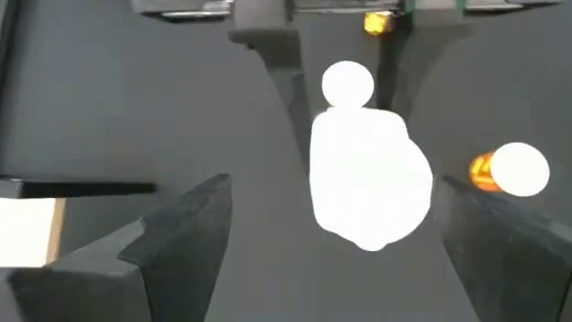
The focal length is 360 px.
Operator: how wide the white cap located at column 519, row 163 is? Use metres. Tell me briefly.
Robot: To grasp the white cap located at column 519, row 163, the gripper must open about 0.049m.
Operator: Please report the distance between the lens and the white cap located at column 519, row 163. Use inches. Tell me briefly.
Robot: Looking through the camera, the white cap located at column 519, row 163 is about 12.2in away.
